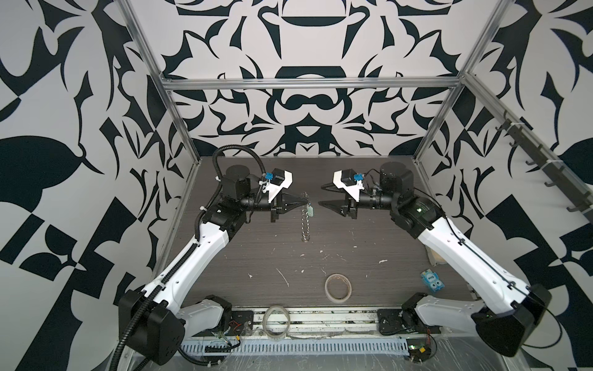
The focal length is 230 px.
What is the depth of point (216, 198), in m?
0.58
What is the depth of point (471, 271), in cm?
43.7
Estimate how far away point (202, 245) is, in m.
0.48
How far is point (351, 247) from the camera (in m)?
0.93
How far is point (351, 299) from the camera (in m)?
0.80
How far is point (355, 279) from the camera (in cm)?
83.9
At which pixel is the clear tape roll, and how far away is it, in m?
(265, 316), 0.727 m
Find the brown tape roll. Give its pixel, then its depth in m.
(330, 297), 0.792 m
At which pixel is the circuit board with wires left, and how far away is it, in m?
(241, 322), 0.736 m
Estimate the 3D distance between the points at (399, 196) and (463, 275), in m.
0.19
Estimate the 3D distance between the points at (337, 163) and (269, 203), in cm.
72.5
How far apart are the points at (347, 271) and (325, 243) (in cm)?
13.2
